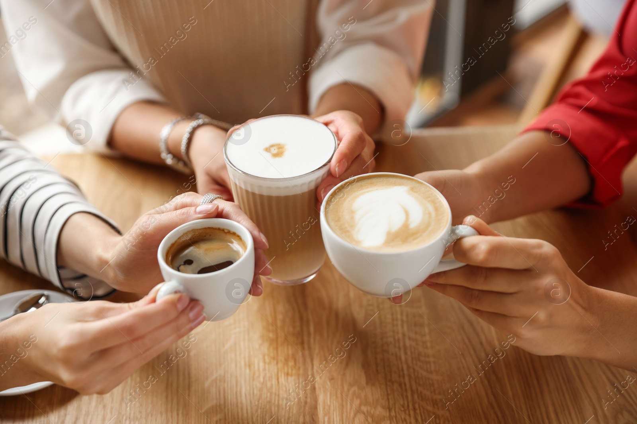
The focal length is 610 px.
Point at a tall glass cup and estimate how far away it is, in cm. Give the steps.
Pixel: (282, 188)
Opposite edges: (272, 116), (296, 283)
Apparent size = √((296 - 272)² + (283 - 116)²) = 169 px
Physical size ≈ 13.2 cm
Depth = focal length × physical size / apparent size = 610 × 13.2 / 169 = 47.6 cm
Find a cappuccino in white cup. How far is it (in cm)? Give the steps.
Pixel: (388, 232)
Opposite edges: (320, 219), (476, 235)
Apparent size = √((476 - 320)² + (235 - 219)²) = 157 px
Physical size ≈ 10.8 cm
Depth = focal length × physical size / apparent size = 610 × 10.8 / 157 = 42.0 cm
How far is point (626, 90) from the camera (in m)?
0.601
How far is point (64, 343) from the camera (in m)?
0.382
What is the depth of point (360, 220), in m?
0.428
